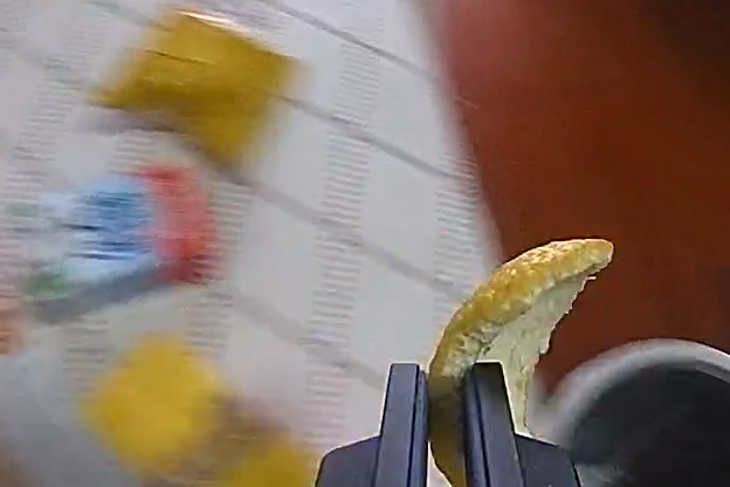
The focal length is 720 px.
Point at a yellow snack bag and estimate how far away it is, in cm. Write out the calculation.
Pixel: (201, 81)
Edges: (171, 131), (229, 22)
Size in pixels = √((229 − 171)² + (131 − 22)²) = 123 px
Actual size ≈ 6.2 cm
Distance = focal length × actual size / size in pixels = 720 × 6.2 / 123 = 36.3 cm
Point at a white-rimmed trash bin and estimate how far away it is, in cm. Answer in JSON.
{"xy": [693, 455], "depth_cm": 60.3}
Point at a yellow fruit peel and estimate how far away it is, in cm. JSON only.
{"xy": [520, 317], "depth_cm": 13.7}
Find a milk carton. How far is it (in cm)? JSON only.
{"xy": [119, 233], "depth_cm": 29.4}
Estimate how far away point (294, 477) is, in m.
0.28
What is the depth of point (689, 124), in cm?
100.9
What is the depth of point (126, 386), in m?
0.28
